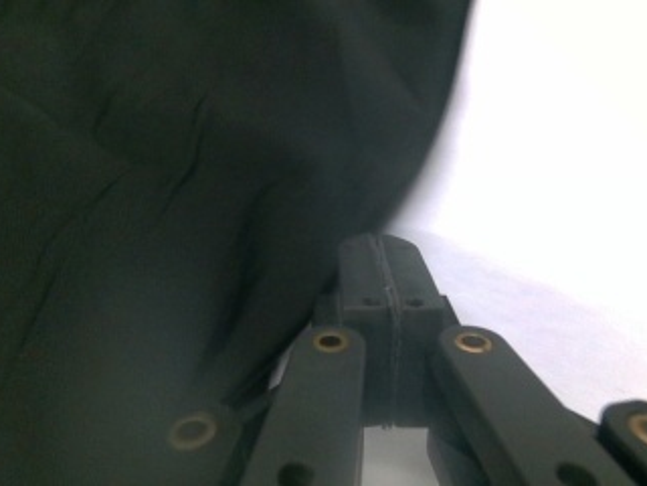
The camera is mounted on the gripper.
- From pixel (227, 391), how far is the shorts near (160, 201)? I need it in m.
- Approx. 0.068 m
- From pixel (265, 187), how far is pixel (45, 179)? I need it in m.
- Approx. 0.084 m
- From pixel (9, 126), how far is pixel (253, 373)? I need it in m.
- Approx. 0.141 m
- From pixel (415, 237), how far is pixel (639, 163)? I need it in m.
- Approx. 0.078 m
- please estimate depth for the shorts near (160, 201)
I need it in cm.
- Approx. 14.7 cm
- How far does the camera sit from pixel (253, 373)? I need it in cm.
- Approx. 11.7 cm
